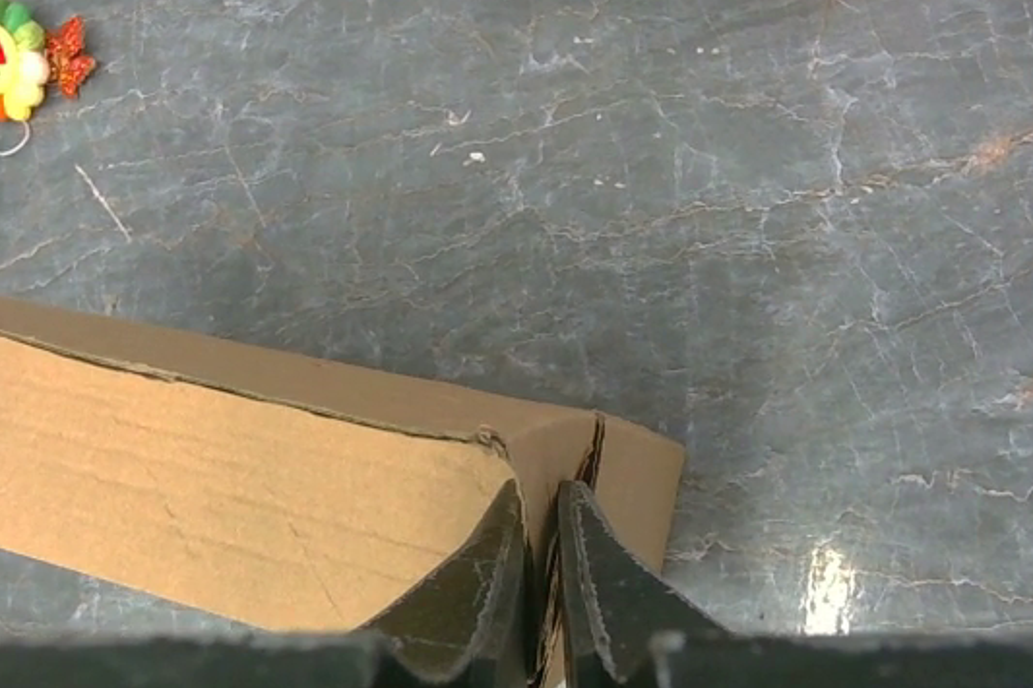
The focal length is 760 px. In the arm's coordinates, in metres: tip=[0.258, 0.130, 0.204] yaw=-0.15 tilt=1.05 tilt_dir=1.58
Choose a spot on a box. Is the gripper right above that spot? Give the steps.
Box: at (262, 487)
Where the gripper would land: (545, 497)
Offset right in the picture ~ -0.068 m
Offset up in the picture ~ 0.003 m
Picture right, in the arm's axes = (cos(yaw), sin(yaw)) = (cos(-0.15), sin(-0.15)) = (0.989, -0.149)
Picture up, in the arm's axes = (-sin(yaw), cos(yaw)) = (0.149, 0.989)
Move = offset right * picture right + offset up * picture up = -0.068 * (0.989, -0.149) + 0.003 * (0.149, 0.989) = (-0.067, 0.013) m
Goal = tip + move = (0.258, 0.130) + (-0.067, 0.013) = (0.191, 0.143) m
Distance to move = sqrt((-0.067)**2 + 0.013**2) = 0.068 m
Lined up (within 0.02 m)? 0.068 >= 0.02, so no
